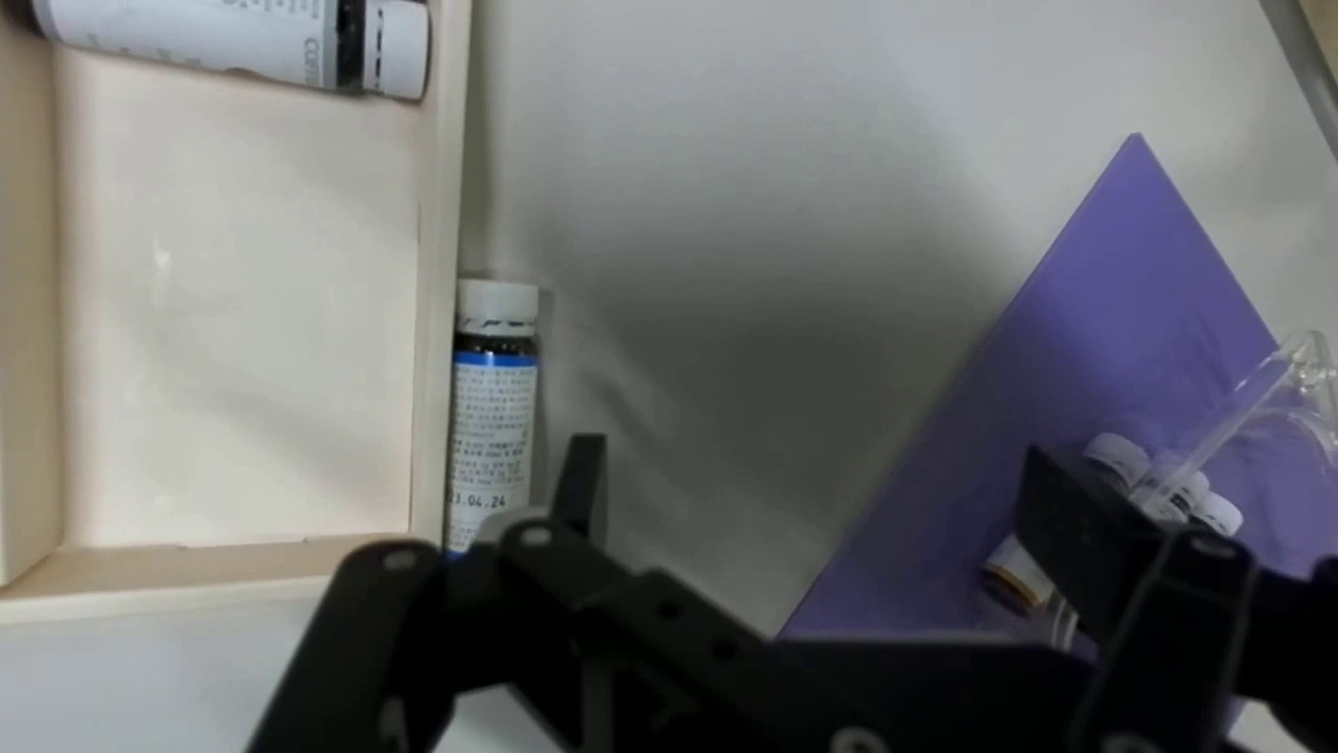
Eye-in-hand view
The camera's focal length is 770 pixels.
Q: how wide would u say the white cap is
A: 1.5 centimeters
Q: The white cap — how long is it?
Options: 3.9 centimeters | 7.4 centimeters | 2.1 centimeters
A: 2.1 centimeters
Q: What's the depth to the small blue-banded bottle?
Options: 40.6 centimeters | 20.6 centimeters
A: 20.6 centimeters
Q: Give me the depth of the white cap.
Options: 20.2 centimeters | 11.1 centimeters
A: 20.2 centimeters
